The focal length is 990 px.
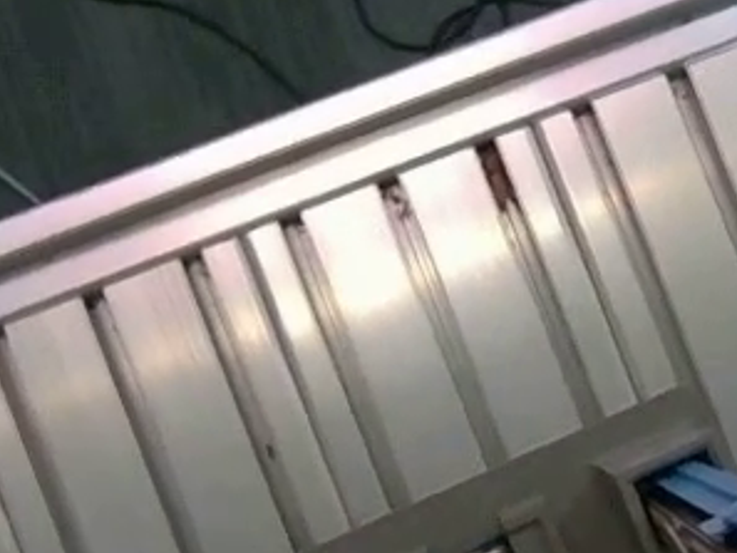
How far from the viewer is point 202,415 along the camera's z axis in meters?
0.381

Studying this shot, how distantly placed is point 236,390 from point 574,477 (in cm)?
13.2

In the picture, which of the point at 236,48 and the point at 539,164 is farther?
the point at 236,48

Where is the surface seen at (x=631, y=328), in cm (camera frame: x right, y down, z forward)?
(10.1, 2.0, 36.9)

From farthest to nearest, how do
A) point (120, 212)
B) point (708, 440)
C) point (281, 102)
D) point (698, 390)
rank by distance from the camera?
point (281, 102), point (120, 212), point (698, 390), point (708, 440)

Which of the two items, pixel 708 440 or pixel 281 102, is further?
pixel 281 102

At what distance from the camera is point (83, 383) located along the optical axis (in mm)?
387

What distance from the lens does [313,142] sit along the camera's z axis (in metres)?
0.389

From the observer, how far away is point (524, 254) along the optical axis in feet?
1.256

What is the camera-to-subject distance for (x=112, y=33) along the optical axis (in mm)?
1294

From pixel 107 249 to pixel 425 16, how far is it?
0.944 m

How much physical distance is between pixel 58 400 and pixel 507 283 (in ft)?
0.576

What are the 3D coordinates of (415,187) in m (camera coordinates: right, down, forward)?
(0.019, -0.034, 0.382)

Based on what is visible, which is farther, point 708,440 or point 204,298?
point 204,298

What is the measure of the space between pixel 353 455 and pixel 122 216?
0.415ft

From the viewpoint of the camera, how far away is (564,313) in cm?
37.2

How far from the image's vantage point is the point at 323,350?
0.380 m

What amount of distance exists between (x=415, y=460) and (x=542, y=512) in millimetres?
53

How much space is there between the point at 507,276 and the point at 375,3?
3.140 ft

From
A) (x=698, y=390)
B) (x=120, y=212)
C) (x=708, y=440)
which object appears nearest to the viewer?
(x=708, y=440)

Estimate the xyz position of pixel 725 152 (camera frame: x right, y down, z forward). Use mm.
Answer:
(139, -49, 372)

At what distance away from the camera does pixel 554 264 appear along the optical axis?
0.375 m

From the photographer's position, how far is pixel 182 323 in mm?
386
